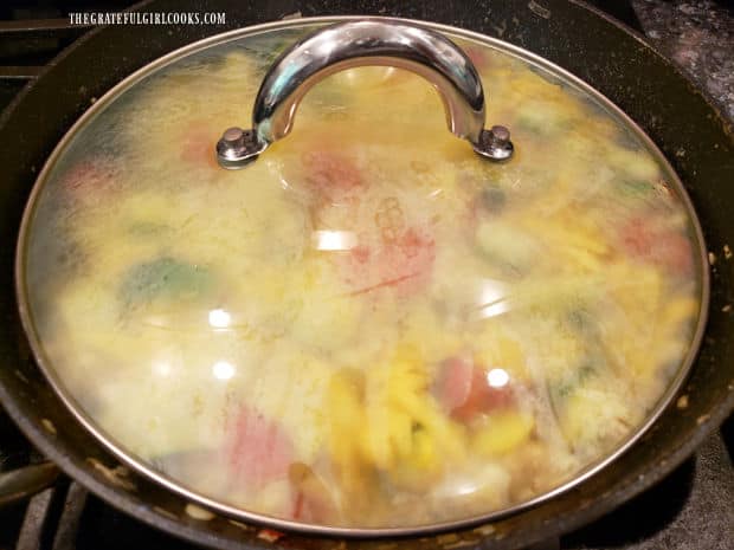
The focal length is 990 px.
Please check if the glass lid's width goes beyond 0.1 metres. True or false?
true

